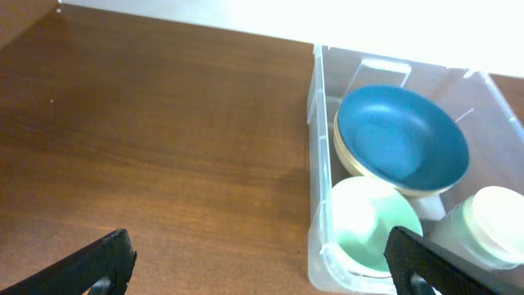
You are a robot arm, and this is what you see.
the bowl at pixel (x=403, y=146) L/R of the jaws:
right
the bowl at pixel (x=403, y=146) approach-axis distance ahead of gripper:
33.8 centimetres
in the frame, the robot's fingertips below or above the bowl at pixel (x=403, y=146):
below
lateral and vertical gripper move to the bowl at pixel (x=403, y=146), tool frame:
right: 24.0 centimetres / down: 12.4 centimetres
